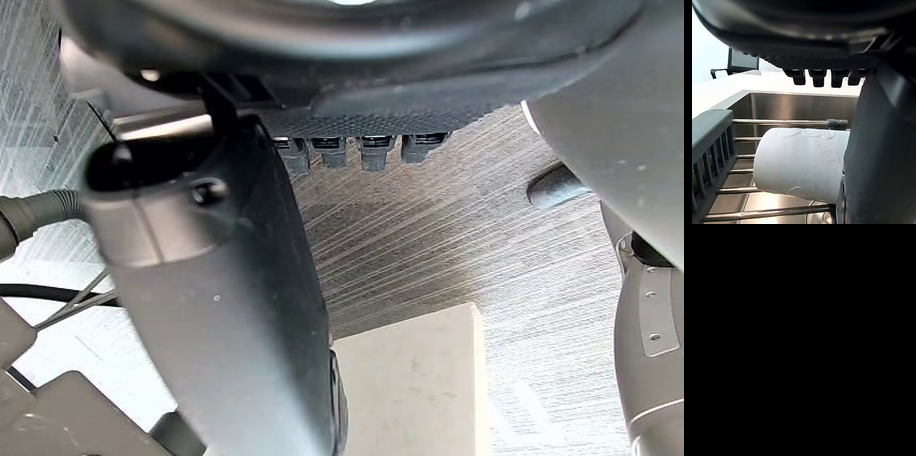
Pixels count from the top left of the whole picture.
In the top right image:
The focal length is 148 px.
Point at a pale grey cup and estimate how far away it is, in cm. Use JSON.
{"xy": [801, 164], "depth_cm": 12.2}
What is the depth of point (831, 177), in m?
0.12
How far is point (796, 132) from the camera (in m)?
0.14
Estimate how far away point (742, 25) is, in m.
0.04
